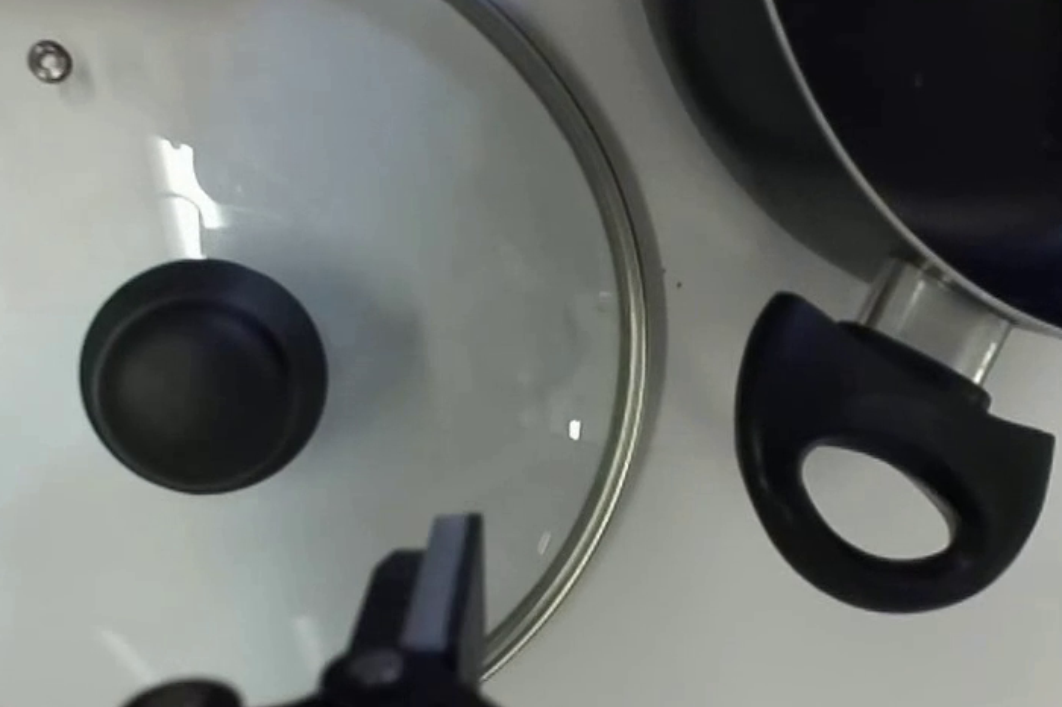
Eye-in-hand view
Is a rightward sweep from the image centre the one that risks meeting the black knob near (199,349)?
no
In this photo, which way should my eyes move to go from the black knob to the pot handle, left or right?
right
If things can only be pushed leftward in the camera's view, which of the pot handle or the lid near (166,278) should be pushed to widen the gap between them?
the lid
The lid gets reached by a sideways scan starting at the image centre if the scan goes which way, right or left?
left
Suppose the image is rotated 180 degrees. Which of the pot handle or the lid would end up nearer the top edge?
the pot handle
